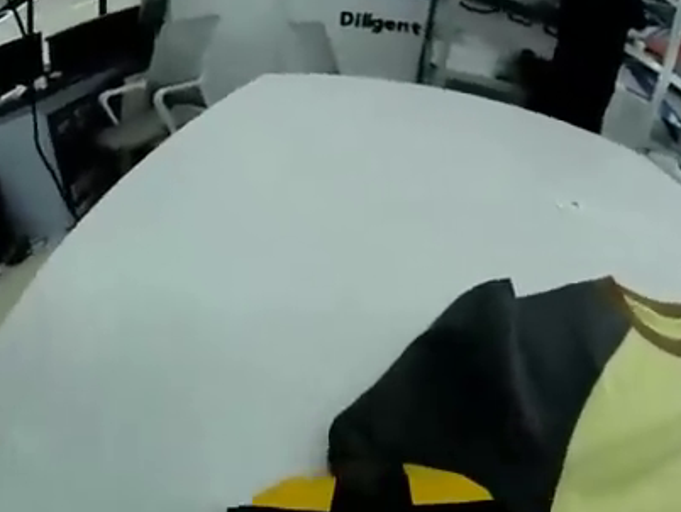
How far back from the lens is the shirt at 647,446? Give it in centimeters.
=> 11.6
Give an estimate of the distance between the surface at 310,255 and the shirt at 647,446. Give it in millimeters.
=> 235
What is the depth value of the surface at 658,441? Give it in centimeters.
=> 11.8
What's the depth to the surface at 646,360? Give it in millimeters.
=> 168
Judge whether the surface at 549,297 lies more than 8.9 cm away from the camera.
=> yes
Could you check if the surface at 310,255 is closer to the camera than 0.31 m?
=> yes
